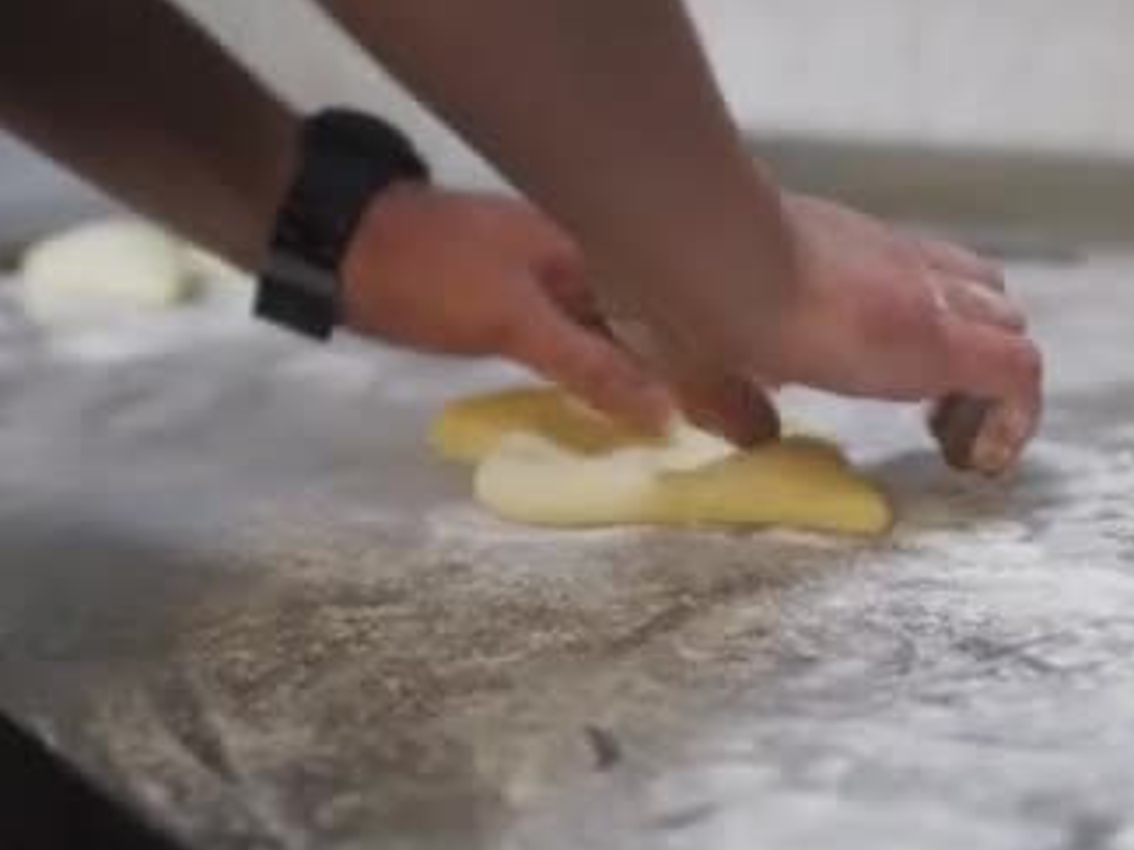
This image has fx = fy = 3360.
1. How far off is the surface at (474, 257) from whoever took this picture?
approximately 1091 mm
2. Out of the wristwatch @ (327, 215) and the surface at (743, 837), which is closer in?
the surface at (743, 837)
3. From this vantage point, how far off is the flattened dough @ (645, 470)?
approximately 1029 mm
4. what's the real distance the flattened dough @ (645, 470) to the wristwatch @ (327, 215)
approximately 155 mm
